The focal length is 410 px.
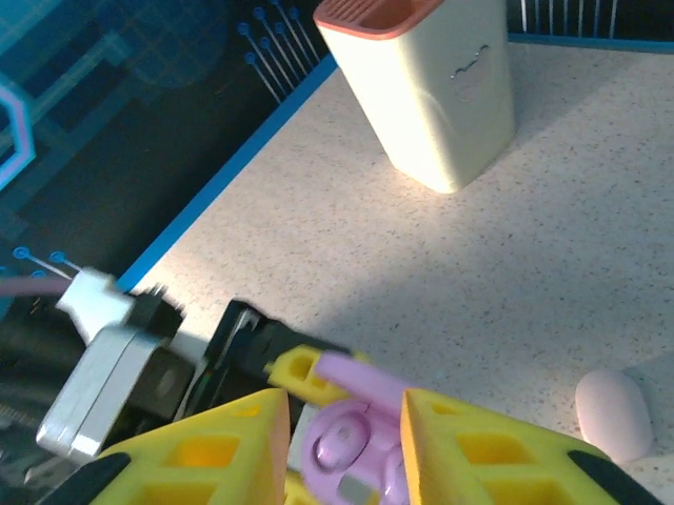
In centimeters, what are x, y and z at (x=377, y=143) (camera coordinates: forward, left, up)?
(55.9, -5.3, 15.4)

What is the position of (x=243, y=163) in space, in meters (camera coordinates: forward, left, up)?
(0.683, 0.157, 0.155)

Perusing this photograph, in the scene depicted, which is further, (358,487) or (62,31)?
(62,31)

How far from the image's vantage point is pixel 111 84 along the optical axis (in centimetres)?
55.8

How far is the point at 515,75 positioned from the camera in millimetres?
515

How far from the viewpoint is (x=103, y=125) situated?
1.876 ft

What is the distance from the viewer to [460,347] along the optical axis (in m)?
0.367

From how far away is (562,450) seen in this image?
2.46 inches

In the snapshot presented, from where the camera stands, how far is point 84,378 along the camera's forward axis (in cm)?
13.1

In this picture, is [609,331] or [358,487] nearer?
[358,487]

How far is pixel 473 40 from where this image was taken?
342 millimetres

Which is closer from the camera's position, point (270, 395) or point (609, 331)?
point (270, 395)

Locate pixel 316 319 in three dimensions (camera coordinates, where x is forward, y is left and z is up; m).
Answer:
(0.451, 0.024, -0.068)

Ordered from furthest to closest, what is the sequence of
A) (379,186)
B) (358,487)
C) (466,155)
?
(379,186) > (466,155) > (358,487)

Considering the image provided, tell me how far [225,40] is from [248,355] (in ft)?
1.976

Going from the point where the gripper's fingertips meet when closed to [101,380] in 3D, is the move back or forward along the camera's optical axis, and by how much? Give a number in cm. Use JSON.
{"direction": "forward", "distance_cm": 3.7}

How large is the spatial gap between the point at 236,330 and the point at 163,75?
534 millimetres

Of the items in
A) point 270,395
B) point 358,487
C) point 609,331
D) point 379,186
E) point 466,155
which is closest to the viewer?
point 270,395

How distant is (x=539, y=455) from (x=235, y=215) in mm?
588

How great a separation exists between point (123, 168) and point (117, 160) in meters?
0.015

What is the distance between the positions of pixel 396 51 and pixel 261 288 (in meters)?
0.311

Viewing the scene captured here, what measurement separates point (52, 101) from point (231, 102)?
0.832 ft

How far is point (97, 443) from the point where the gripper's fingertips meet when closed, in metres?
0.083

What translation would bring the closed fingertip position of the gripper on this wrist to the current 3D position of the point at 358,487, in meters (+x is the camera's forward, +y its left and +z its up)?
(0.057, -0.006, -0.050)

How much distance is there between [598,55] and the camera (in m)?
0.474

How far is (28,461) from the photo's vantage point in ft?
0.658

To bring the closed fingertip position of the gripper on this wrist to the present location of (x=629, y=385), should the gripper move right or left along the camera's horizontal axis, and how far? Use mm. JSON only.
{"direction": "right", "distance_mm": 198}
